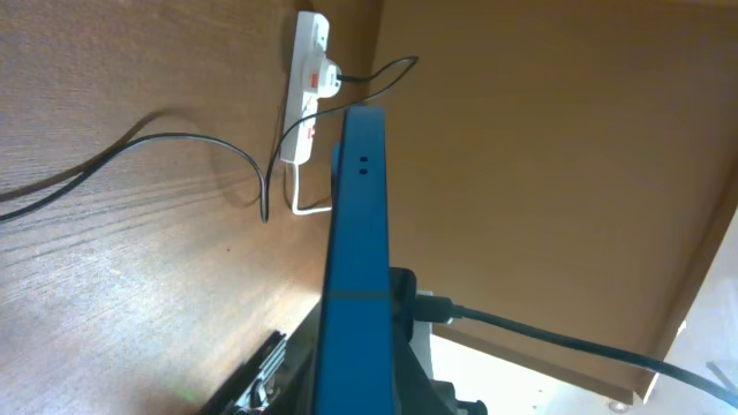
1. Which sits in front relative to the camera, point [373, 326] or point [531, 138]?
Point [373, 326]
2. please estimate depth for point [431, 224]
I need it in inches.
34.9 in
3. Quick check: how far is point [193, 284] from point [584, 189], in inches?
29.3 in
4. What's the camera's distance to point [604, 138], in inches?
29.3 in
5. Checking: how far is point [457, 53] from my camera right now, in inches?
31.3 in
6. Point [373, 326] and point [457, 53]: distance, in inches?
32.5 in
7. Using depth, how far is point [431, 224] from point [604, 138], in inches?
15.6 in
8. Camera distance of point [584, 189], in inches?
30.4 in
